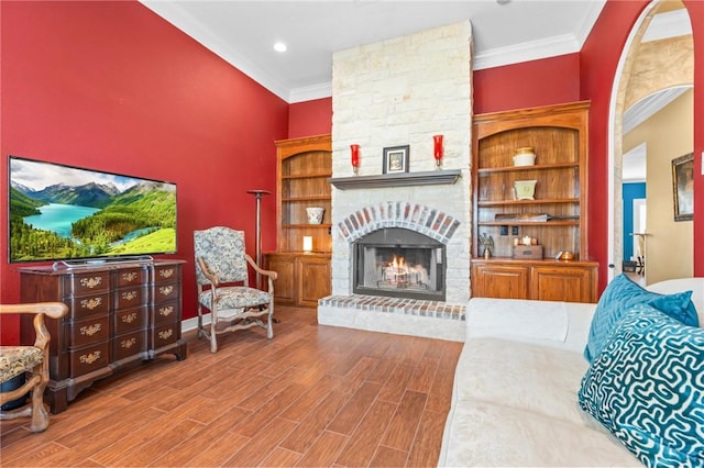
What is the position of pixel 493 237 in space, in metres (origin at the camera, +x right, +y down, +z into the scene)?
(1.73, 0.05, 3.86)

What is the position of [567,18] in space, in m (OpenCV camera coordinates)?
(2.18, -2.20, 3.21)

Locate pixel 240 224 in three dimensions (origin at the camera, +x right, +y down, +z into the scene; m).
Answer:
(-1.41, -0.12, 3.99)

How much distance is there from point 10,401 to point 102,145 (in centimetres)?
181

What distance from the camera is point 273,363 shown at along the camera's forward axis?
8.07ft

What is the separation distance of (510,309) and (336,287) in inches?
91.7

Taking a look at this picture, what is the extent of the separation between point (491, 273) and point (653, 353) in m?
2.59

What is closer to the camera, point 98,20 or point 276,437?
point 276,437

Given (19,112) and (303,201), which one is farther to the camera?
(303,201)

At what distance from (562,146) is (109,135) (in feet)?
14.7

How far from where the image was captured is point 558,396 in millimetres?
1121

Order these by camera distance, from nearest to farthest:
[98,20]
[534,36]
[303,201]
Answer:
[98,20]
[534,36]
[303,201]

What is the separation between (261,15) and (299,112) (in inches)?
68.6

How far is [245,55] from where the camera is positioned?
3.89 meters

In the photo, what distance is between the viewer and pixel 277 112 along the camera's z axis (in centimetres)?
469

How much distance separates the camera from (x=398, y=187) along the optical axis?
11.8ft

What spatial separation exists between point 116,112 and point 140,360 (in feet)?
6.53

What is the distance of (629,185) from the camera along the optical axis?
8.64 meters

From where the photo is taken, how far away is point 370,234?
3.75 metres

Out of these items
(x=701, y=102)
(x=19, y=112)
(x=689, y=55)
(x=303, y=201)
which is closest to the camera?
(x=701, y=102)

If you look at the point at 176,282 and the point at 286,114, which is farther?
the point at 286,114

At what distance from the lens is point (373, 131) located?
3.68 m

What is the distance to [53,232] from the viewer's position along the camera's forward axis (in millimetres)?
2094
